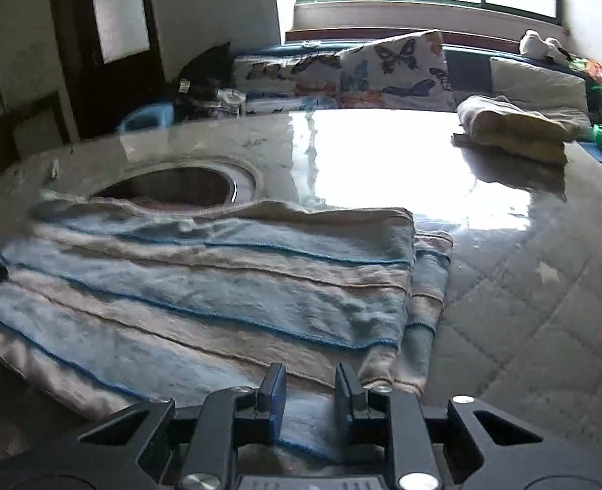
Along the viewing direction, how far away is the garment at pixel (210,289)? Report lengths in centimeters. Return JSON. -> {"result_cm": 22.4}
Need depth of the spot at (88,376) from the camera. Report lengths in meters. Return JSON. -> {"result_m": 0.168}
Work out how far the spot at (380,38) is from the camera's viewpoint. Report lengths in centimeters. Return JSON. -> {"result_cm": 209.6}
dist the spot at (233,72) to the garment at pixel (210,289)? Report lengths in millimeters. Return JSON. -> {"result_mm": 1954}
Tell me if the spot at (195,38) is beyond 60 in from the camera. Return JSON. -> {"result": true}
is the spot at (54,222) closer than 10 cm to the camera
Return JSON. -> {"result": false}
